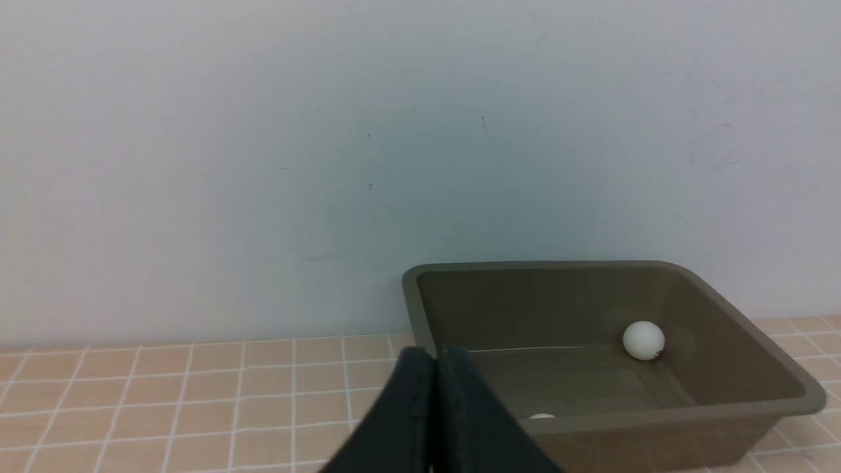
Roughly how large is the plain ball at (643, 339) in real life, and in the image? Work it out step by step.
Physical size ≈ 3.9 cm
Edges: (643, 321), (643, 360)
Apparent size = 360 − 321 = 39 px
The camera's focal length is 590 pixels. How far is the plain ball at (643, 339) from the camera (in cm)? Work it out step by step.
Distance from the camera = focal length × physical size / apparent size = 590 × 3.9 / 39 = 59.0 cm
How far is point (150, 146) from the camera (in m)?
0.493
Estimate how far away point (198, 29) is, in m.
0.455
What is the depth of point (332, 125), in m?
0.510
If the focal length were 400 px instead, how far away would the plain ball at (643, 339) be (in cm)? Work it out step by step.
Distance from the camera = focal length × physical size / apparent size = 400 × 3.9 / 39 = 40.0 cm
